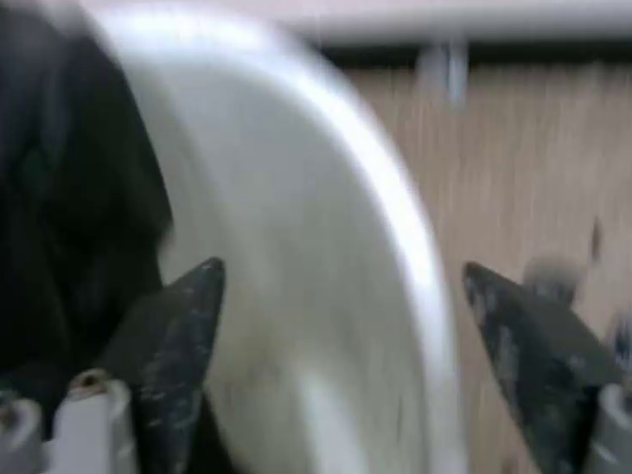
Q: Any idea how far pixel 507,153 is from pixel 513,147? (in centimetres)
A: 1.0 cm
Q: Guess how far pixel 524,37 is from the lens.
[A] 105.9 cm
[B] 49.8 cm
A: B
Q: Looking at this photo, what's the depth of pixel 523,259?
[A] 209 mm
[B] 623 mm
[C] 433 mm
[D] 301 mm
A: C
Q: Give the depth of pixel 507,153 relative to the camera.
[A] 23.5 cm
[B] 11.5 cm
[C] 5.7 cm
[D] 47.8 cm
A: D
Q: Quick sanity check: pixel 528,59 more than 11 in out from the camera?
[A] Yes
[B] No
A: A
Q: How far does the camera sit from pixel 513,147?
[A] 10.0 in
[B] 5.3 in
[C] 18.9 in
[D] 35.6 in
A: C
